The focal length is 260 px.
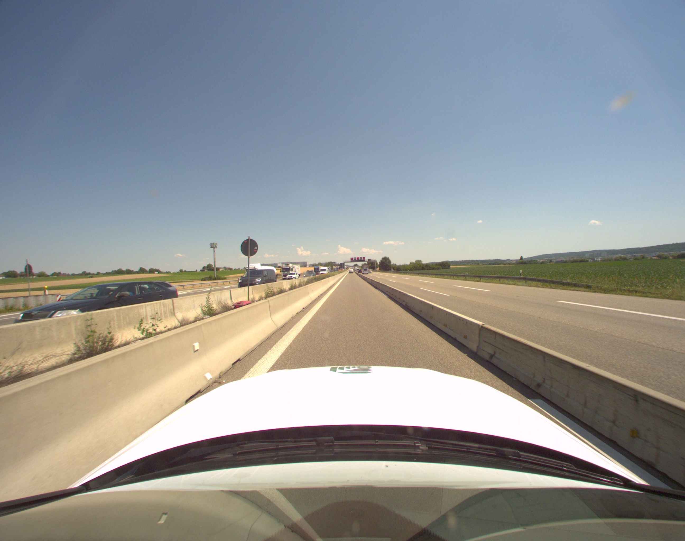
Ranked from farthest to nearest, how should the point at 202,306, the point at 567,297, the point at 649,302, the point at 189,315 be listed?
the point at 567,297 > the point at 649,302 > the point at 202,306 > the point at 189,315

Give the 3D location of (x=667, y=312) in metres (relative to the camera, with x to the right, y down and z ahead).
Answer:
(10.37, 1.39, 8.30)

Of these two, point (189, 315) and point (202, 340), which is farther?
point (189, 315)

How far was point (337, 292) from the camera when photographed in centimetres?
1769

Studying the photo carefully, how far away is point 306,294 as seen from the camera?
12.1 m

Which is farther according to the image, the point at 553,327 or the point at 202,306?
the point at 202,306

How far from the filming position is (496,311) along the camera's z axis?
903 cm

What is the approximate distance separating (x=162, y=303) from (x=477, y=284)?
24.9 meters

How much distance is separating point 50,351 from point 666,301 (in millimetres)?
19784

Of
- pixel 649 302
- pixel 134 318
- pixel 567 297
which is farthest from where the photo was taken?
pixel 567 297

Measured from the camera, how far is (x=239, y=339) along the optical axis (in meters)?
4.71

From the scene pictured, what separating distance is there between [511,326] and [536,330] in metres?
0.61

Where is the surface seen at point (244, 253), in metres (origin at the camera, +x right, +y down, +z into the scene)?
(-4.41, -0.67, 10.94)

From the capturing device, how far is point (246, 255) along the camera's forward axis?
10870 millimetres

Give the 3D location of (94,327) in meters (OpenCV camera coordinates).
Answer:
(-4.97, 1.13, 5.04)

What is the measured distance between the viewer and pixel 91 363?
2097mm

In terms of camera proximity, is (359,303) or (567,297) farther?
(567,297)

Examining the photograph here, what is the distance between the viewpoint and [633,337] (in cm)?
549

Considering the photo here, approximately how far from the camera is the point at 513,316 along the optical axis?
26.2 ft

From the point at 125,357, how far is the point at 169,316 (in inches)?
222

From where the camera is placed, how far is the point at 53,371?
189 cm

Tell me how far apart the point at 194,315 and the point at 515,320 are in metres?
9.58

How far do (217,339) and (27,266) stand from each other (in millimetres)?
25548
